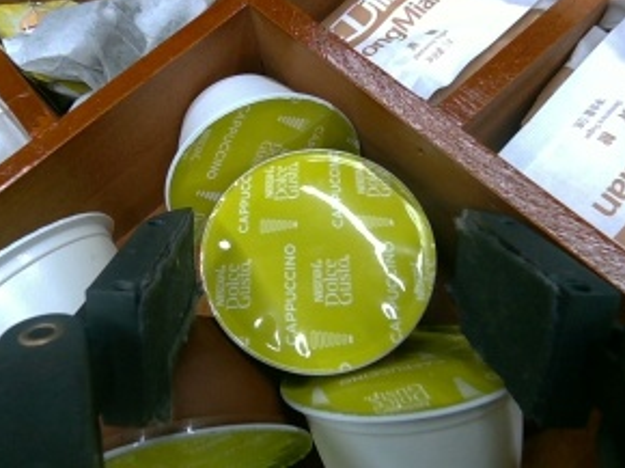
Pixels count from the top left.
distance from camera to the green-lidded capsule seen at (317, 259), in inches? Around 4.0 in
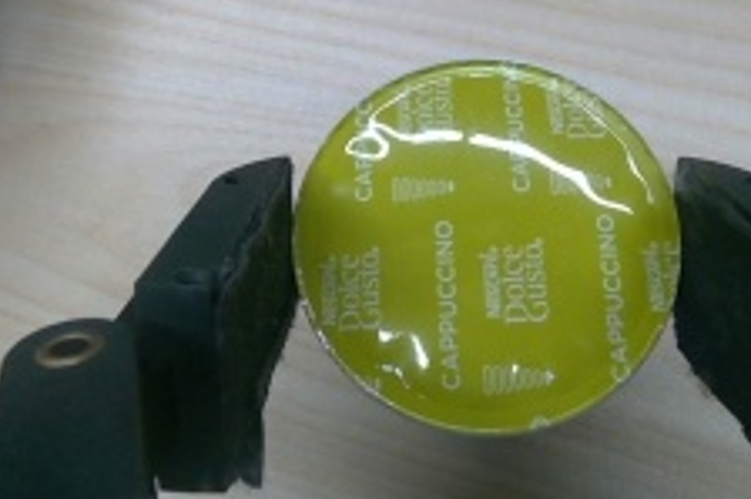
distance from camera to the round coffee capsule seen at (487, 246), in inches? Around 3.4 in
